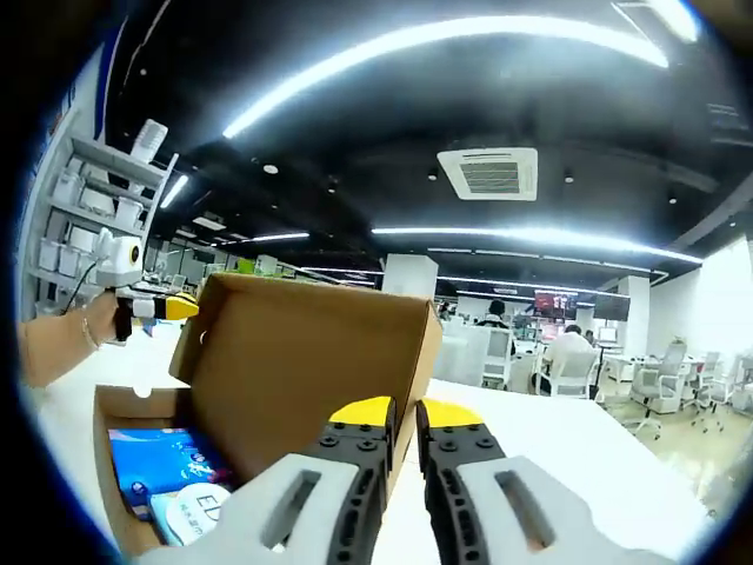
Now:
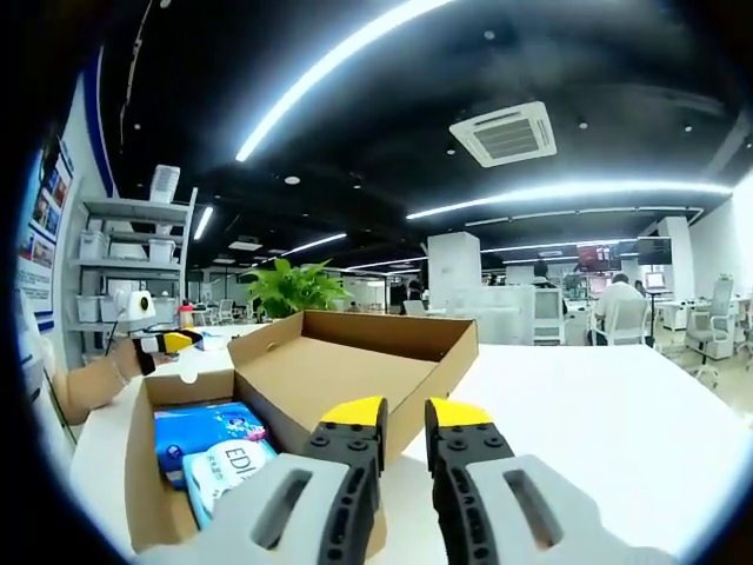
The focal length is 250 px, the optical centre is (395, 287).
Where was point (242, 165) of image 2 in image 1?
[227, 142]
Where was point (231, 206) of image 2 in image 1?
[205, 180]
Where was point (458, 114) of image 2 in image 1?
[449, 143]
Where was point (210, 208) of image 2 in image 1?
[184, 178]
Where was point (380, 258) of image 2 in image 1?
[336, 264]
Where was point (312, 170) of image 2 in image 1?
[293, 163]
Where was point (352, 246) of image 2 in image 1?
[312, 247]
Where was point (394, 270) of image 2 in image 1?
[348, 278]
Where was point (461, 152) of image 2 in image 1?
[442, 180]
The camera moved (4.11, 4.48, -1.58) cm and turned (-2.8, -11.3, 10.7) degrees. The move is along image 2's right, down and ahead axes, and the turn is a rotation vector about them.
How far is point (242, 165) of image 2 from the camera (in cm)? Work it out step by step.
Match in image 1: (227, 142)
Lens distortion: too large to triangulate
Estimated depth ≈ 253.8 cm
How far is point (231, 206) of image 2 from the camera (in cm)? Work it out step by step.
Match in image 1: (205, 180)
Lens distortion: too large to triangulate
Estimated depth ≈ 350.8 cm
